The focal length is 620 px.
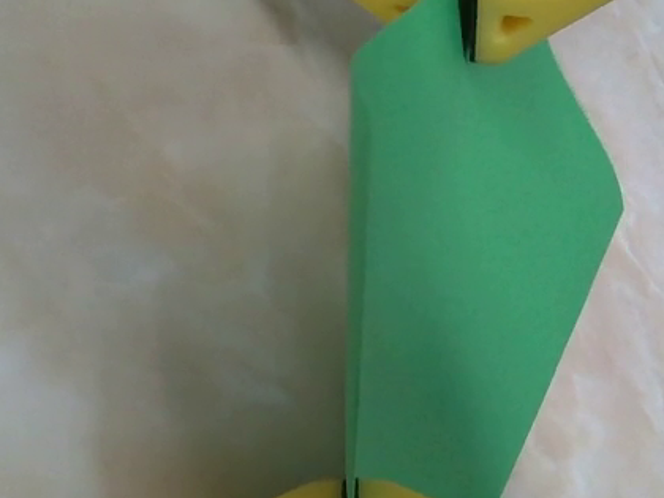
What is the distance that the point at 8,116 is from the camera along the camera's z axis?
105 mm

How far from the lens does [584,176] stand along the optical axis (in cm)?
16.5

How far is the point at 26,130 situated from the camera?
10.6 cm

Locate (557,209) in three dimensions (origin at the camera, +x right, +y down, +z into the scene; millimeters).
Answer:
(56, -10, 154)

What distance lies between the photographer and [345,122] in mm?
141

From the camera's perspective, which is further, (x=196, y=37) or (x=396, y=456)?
(x=196, y=37)

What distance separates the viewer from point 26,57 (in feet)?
0.361

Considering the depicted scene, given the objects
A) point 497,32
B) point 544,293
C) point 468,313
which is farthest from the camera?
point 544,293

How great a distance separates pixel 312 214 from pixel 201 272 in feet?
0.091

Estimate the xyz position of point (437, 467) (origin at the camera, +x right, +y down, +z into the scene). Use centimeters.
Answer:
(2.0, 4.1, 11.5)

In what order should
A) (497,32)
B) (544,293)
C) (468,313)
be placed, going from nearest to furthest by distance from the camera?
(497,32) → (468,313) → (544,293)

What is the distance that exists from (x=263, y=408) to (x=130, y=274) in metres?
0.033

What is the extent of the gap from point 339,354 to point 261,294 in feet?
0.065

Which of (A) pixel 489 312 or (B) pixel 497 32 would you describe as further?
(A) pixel 489 312

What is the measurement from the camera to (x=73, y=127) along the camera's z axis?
0.362ft

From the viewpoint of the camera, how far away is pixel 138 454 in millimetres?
99

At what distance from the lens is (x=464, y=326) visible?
12.2cm

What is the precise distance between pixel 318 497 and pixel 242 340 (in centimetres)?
3.9

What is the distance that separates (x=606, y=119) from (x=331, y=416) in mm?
137

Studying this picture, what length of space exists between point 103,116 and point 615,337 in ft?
0.455

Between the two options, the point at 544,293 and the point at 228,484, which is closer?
the point at 228,484

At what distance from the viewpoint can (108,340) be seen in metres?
0.102

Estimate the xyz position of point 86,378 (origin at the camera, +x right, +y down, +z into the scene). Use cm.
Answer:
(-3.9, 2.1, 9.9)
